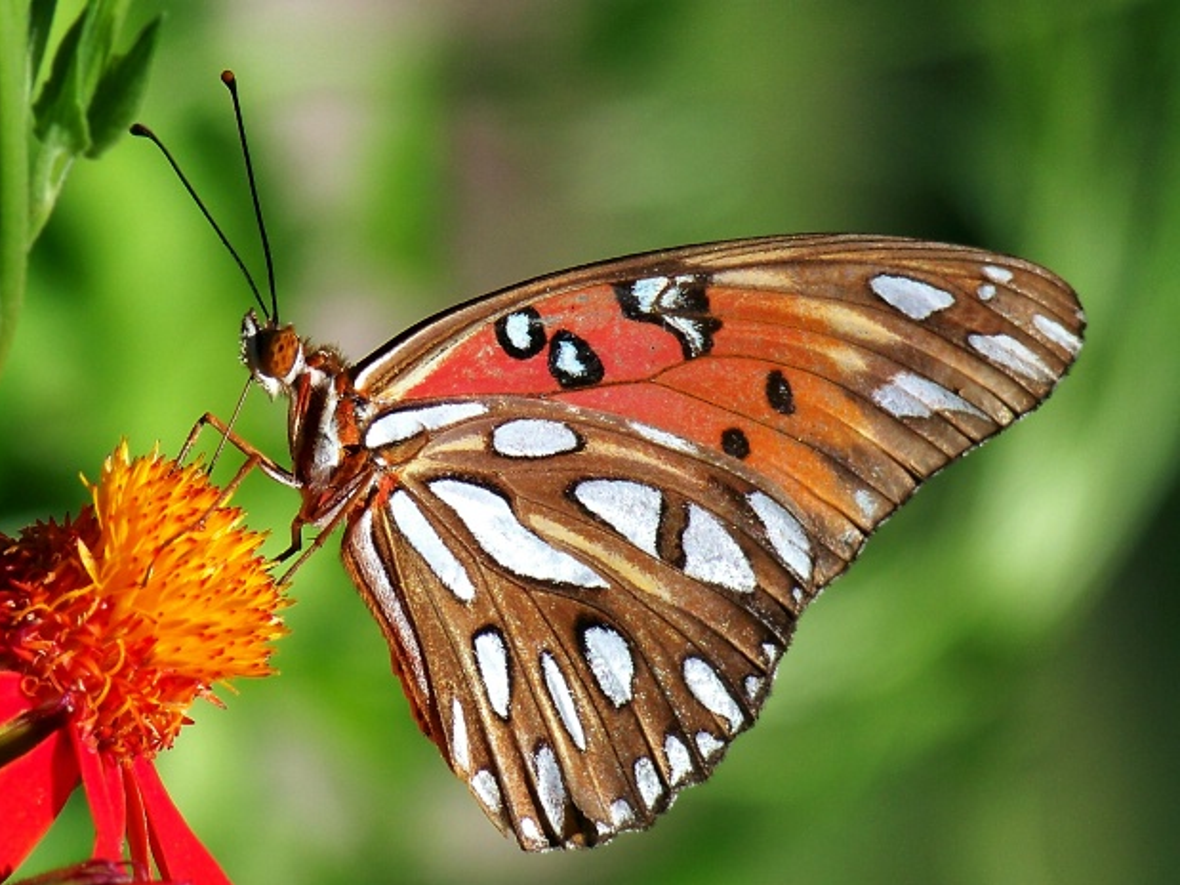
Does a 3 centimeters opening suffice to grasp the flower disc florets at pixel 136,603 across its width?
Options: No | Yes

Yes

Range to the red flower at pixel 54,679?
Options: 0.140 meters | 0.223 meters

0.140 meters

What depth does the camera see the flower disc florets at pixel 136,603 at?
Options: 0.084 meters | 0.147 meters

0.147 meters

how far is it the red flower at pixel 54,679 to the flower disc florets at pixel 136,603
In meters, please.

0.009 meters

